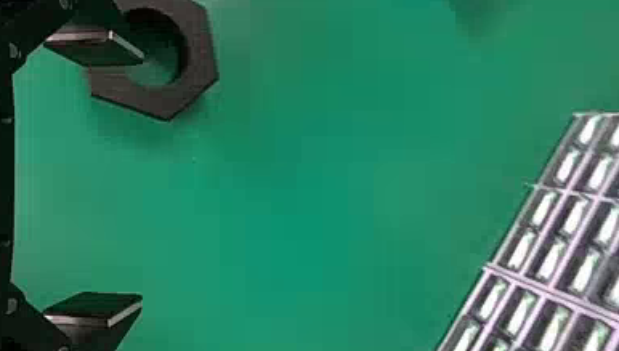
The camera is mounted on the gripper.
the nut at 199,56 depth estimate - 24.8 centimetres
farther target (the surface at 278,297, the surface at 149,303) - The surface at 278,297
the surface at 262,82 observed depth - 32.9 centimetres
